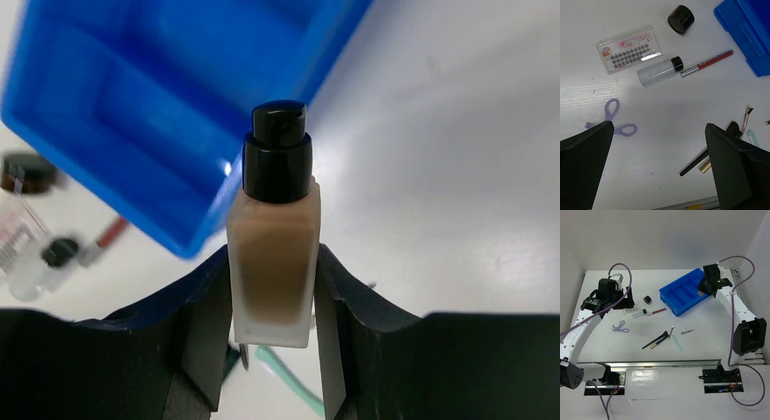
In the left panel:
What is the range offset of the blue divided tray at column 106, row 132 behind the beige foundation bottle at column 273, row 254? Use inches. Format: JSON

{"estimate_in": 8.2}

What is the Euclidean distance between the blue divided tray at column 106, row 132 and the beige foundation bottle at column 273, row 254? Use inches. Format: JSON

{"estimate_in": 11.1}

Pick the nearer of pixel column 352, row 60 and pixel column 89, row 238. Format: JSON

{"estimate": "pixel column 352, row 60"}

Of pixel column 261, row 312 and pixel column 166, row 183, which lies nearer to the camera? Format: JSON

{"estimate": "pixel column 261, row 312"}

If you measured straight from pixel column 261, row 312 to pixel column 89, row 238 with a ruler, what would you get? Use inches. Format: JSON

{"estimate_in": 12.8}

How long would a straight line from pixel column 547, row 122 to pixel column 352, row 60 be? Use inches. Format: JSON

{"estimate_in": 5.8}

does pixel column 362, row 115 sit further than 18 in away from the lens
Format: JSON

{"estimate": false}

